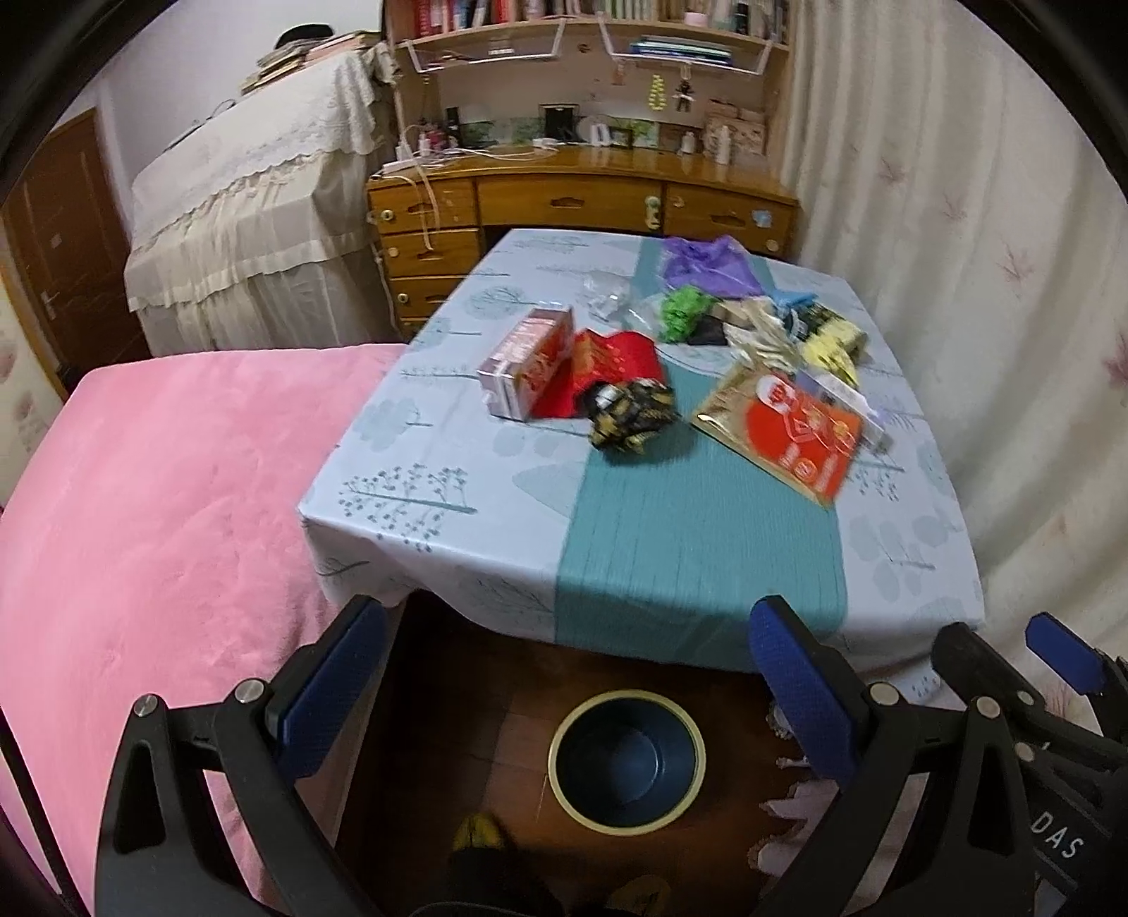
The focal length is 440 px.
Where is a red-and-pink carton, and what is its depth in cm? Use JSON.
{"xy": [526, 361], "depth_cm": 37.0}
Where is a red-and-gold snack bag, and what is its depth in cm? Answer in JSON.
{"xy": [788, 432], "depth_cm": 35.8}
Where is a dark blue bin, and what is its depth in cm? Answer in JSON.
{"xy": [628, 757], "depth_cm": 73.3}
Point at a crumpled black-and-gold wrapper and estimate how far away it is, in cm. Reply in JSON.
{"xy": [630, 410], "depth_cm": 32.8}
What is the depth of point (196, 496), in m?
0.51
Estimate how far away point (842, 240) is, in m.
0.63
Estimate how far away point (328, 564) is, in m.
0.38
